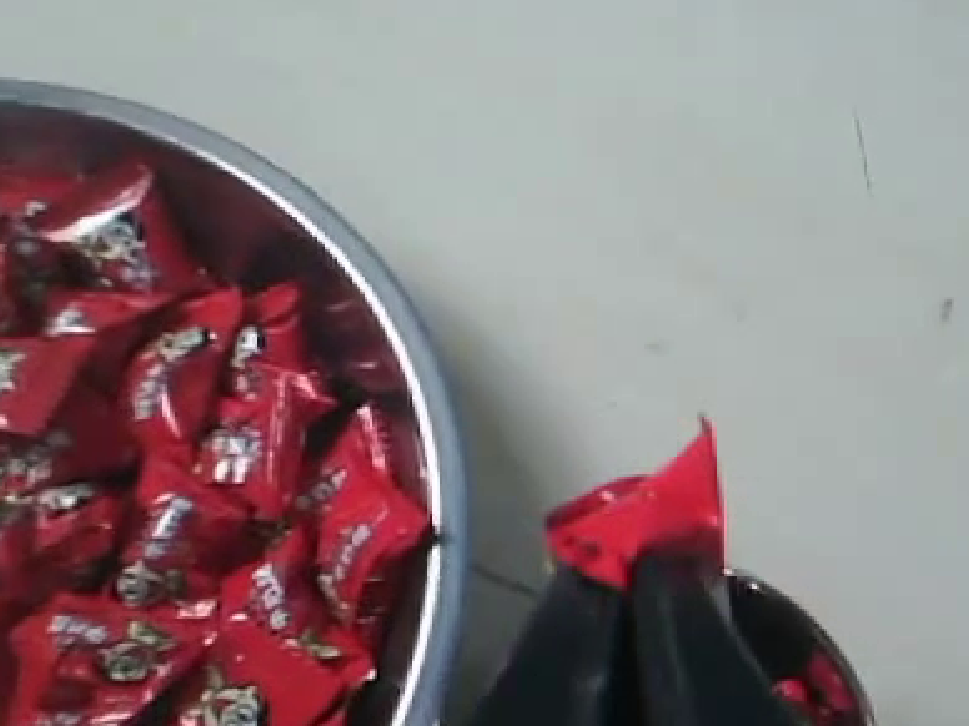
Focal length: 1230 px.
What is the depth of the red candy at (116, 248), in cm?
29.4
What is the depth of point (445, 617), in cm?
24.2
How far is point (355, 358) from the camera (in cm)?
28.6
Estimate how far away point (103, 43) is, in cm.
35.0
